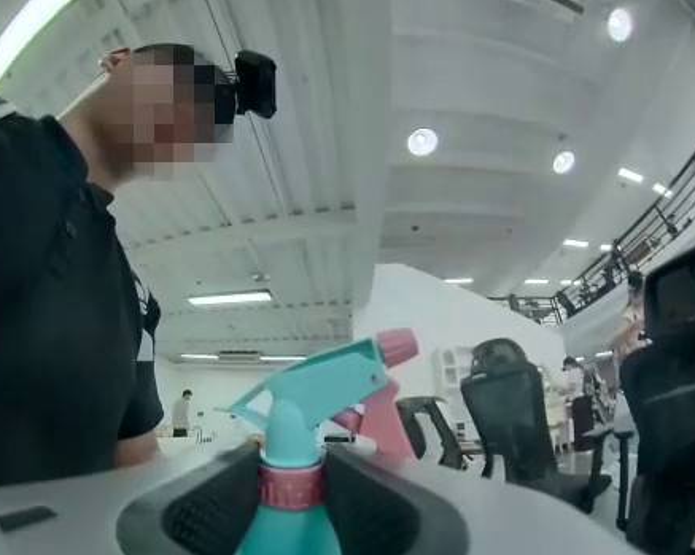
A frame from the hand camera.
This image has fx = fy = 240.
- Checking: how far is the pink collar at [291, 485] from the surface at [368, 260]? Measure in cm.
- 247.9 centimetres
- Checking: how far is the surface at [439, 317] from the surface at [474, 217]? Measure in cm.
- 257.1 centimetres
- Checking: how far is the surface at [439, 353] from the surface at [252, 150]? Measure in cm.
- 353.7 centimetres
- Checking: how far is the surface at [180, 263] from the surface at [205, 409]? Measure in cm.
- 402.0 centimetres
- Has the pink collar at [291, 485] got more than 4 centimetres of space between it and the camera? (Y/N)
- Y
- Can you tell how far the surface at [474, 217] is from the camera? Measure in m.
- 5.083 metres
